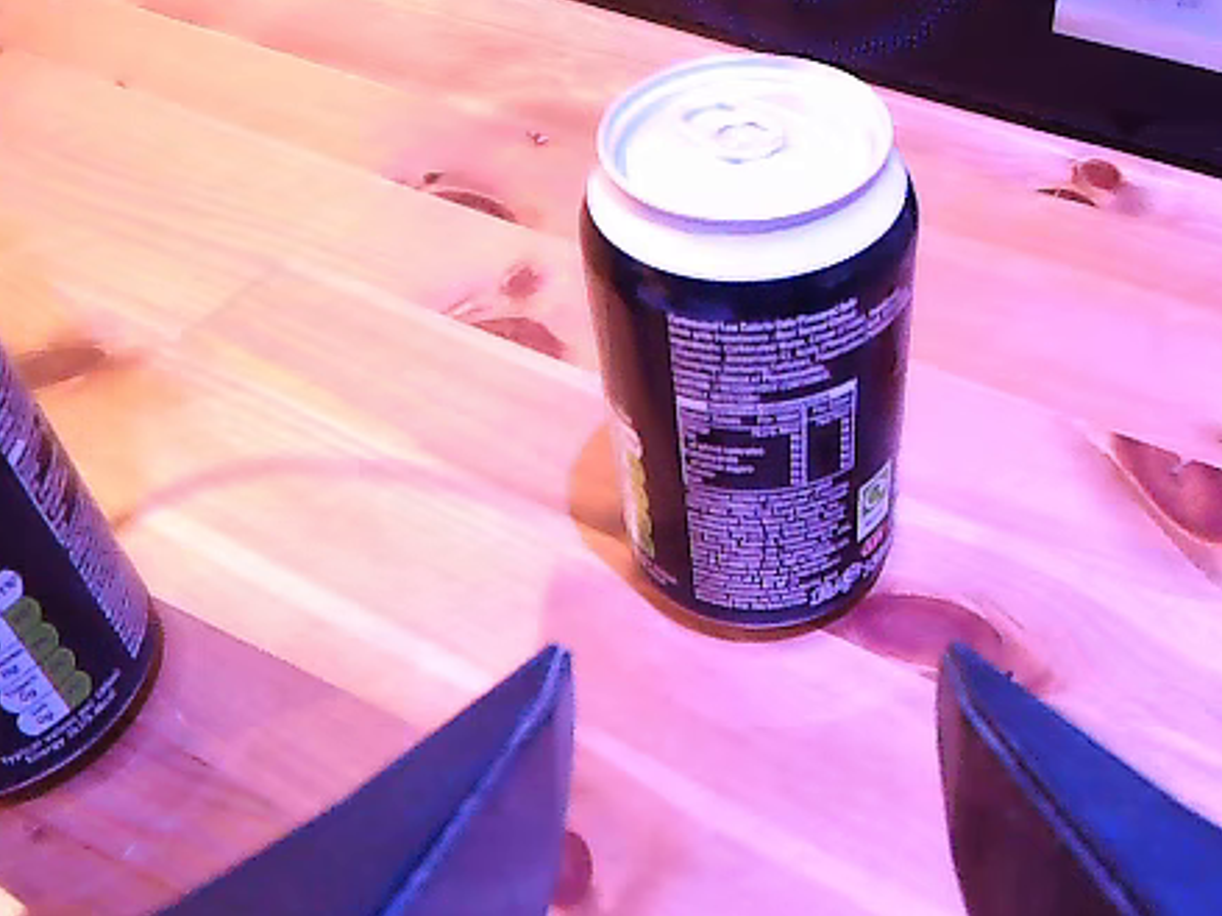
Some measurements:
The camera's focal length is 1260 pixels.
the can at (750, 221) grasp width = 0.059 m
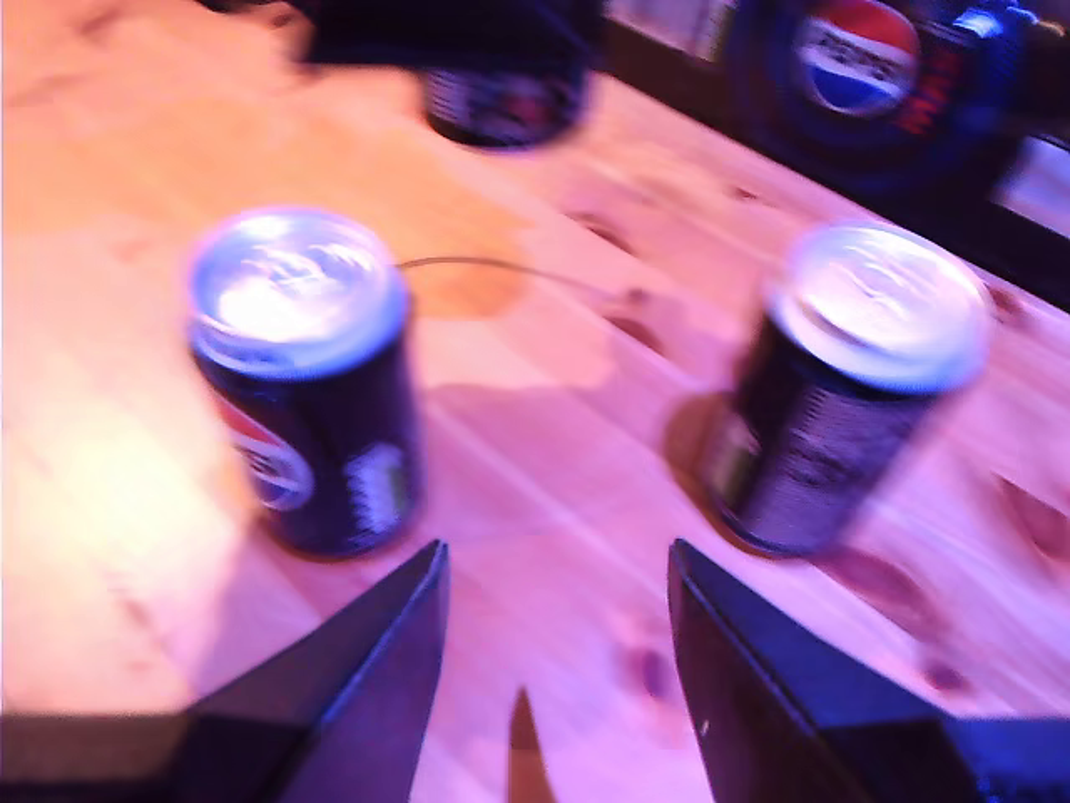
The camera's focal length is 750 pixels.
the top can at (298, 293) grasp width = 0.057 m
